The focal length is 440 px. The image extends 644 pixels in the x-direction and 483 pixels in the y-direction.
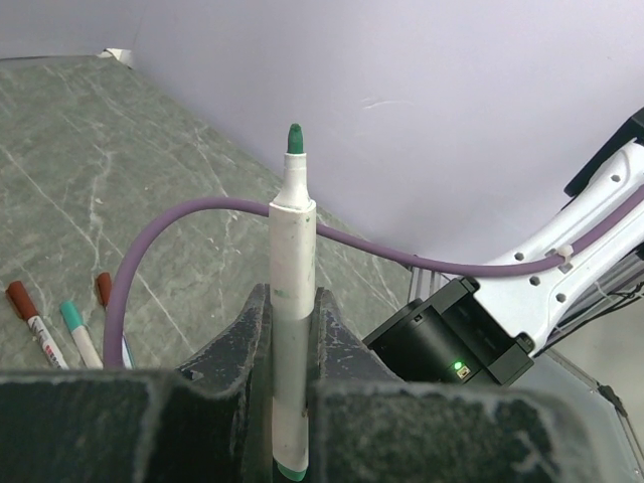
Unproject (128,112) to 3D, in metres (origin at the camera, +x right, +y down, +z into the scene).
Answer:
(-0.317, -0.212, 0.707)

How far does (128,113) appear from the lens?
2.318 feet

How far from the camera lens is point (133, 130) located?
2.232 feet

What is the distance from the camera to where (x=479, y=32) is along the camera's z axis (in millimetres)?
696

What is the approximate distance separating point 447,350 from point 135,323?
0.327 m

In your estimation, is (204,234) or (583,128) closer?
(204,234)

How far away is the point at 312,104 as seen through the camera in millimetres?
816

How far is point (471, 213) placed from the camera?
0.829m

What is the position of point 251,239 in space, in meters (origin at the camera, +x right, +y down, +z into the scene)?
(-0.105, -0.002, 0.645)

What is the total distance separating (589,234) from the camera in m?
0.279

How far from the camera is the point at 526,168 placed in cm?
76.6

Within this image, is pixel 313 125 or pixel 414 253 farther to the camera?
pixel 414 253

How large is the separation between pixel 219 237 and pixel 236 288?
89mm

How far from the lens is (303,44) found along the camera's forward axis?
77.5cm

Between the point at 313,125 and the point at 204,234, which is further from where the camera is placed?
the point at 313,125

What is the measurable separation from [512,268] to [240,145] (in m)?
0.715

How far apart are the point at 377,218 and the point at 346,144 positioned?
0.532 ft

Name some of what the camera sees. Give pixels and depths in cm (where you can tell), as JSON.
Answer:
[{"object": "purple cable", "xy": [191, 206]}, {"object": "white-grey pen", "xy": [293, 272], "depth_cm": 11.2}, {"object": "loose pens", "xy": [43, 332], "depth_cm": 37.6}]
